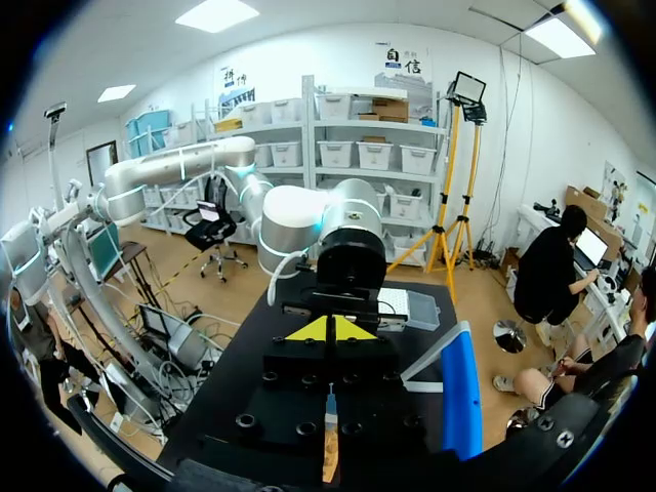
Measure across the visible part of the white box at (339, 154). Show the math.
Real size: about 25.1 cm
Opposite edges: (321, 154), (351, 154)
Size in the image = 351 - 321 = 30 px
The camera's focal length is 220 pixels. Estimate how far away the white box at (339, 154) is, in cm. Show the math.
Distance from the camera = focal length * real size / size in the image = 220 * 25.1 / 30 = 184.1 cm
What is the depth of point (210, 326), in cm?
143.8
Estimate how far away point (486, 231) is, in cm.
213.7
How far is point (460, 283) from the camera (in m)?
1.898
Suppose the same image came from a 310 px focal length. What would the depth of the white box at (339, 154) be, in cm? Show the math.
Distance from the camera = focal length * real size / size in the image = 310 * 25.1 / 30 = 259.4 cm
